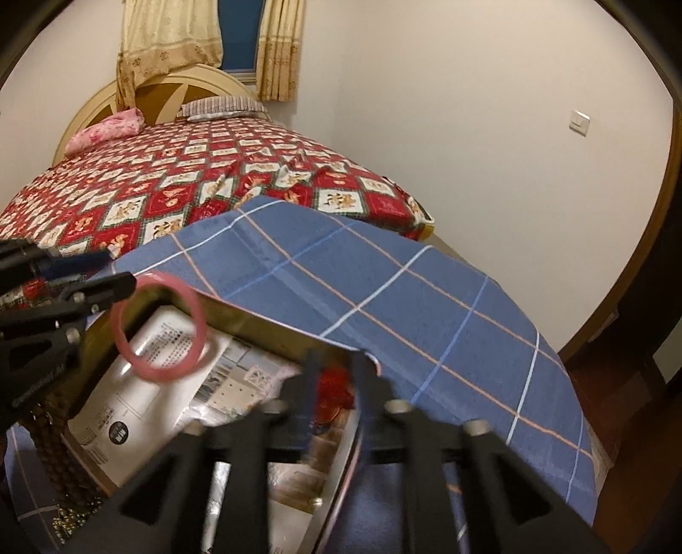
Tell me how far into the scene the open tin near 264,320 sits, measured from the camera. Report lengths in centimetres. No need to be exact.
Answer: 17
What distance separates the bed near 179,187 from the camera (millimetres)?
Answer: 391
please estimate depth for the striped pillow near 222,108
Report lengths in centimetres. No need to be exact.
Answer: 134
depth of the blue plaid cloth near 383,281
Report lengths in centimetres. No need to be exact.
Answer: 28
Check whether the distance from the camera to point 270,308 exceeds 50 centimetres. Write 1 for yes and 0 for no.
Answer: 0
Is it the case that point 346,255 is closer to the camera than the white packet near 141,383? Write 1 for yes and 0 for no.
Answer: 0
